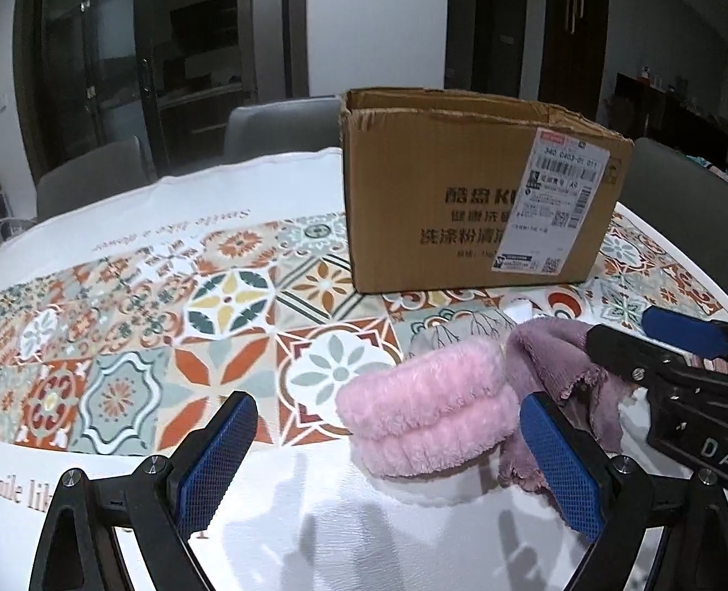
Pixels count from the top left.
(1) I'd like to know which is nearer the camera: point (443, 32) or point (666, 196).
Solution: Point (666, 196)
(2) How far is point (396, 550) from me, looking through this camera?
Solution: 13.4 cm
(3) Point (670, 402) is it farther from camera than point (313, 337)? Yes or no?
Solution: No
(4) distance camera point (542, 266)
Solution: 26.7 cm
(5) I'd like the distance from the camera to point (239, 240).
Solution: 36.8 cm
